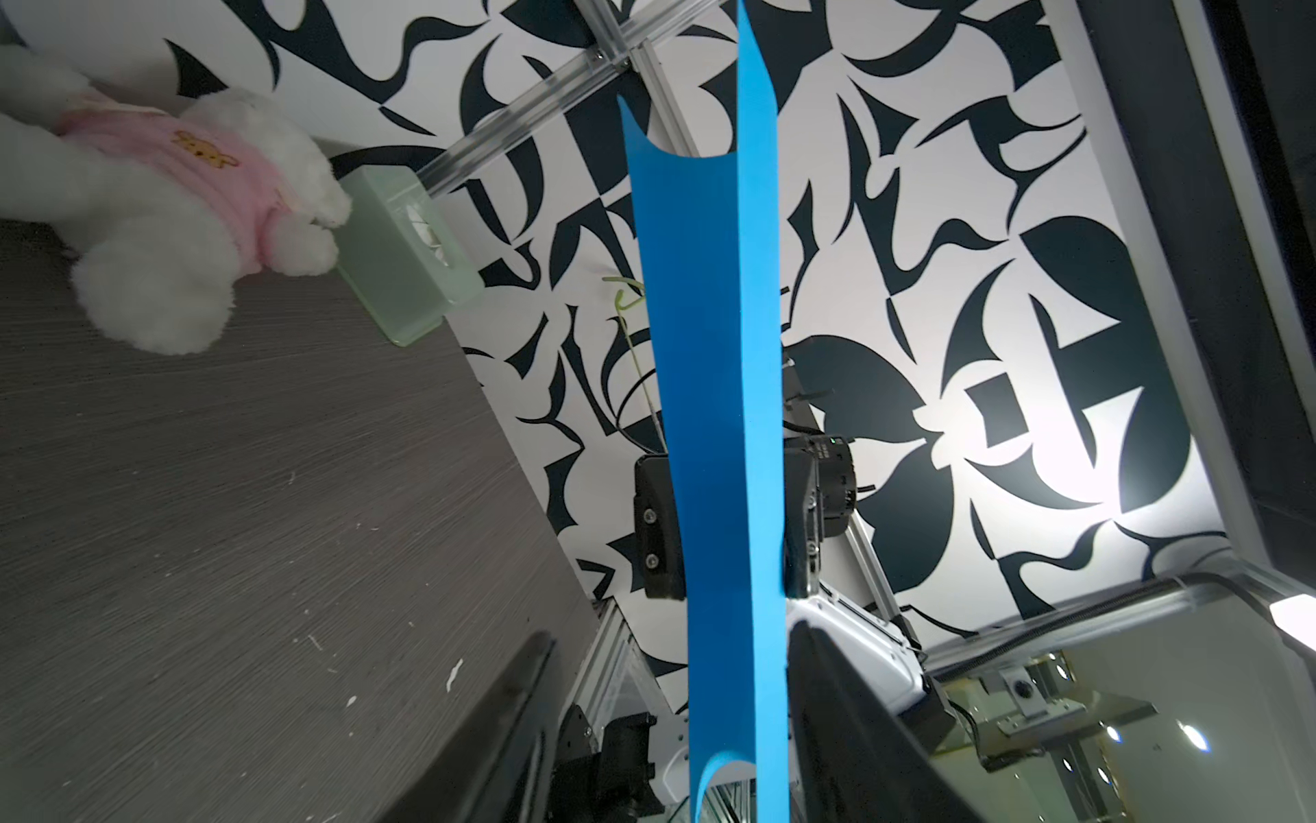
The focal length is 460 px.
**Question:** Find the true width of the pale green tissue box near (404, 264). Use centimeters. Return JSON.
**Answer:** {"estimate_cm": 14.4}

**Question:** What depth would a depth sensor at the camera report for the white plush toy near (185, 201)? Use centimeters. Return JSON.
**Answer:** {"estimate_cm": 34.1}

